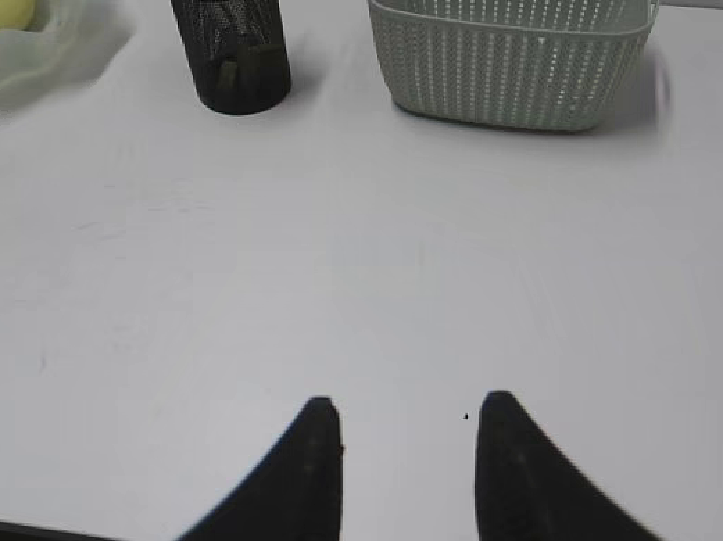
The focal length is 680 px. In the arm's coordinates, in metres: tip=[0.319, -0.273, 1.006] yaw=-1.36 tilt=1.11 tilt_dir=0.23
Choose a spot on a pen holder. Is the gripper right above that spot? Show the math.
Pen holder: at (231, 53)
Going straight down, the gripper lands: below the image
Error right in the image: about -0.129 m
Error up in the image: about 0.400 m
Image right, in the arm's axes = (cos(yaw), sin(yaw)) = (cos(-1.36), sin(-1.36)) = (0.209, -0.978)
Image up, in the arm's axes = (-sin(yaw), cos(yaw)) = (0.978, 0.209)
Move = error right * image right + error up * image up = -0.129 * (0.209, -0.978) + 0.400 * (0.978, 0.209) = (0.364, 0.210) m
Target = tip + move = (0.319, -0.273) + (0.364, 0.210) = (0.683, -0.063) m
Length of the move = sqrt(0.364^2 + 0.210^2) = 0.420 m
Lined up (within 0.02 m)? 0.420 >= 0.02, so no
